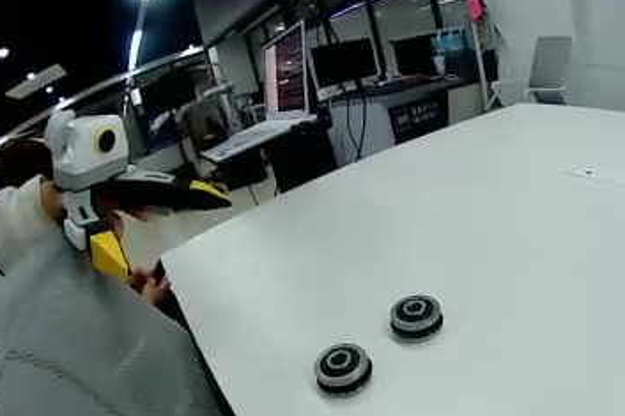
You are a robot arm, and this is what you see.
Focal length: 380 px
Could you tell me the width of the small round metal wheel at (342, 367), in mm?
Close to 43 mm.
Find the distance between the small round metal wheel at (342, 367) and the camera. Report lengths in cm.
Looks like 27.0 cm.
